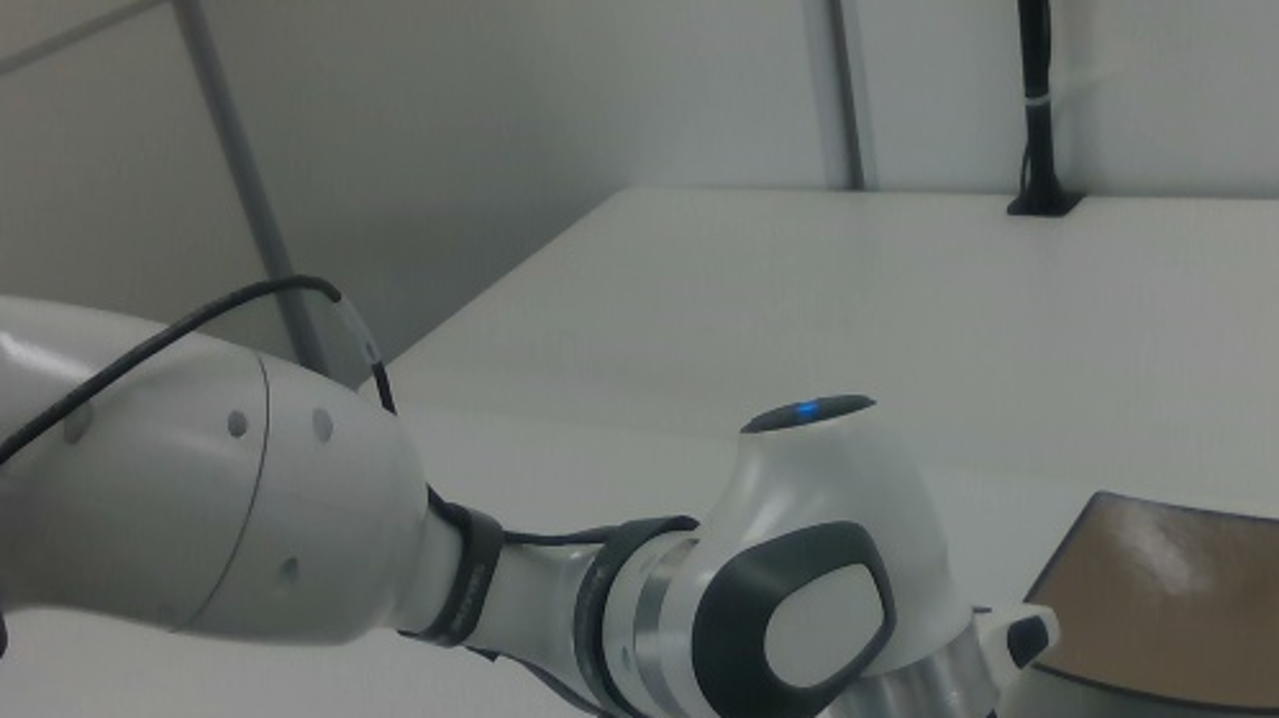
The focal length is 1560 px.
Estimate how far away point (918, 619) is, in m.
0.756
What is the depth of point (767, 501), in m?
0.714
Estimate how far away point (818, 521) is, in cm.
71.8
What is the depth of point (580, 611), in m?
0.752
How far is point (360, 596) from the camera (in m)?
0.575
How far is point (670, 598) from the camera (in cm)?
69.8
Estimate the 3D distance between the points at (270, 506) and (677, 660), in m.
0.215
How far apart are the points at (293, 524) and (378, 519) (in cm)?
3.4
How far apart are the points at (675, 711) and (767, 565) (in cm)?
8.5
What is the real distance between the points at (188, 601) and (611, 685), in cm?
24.5
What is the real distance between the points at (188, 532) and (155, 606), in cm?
3.6
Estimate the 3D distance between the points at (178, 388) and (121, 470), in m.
0.035
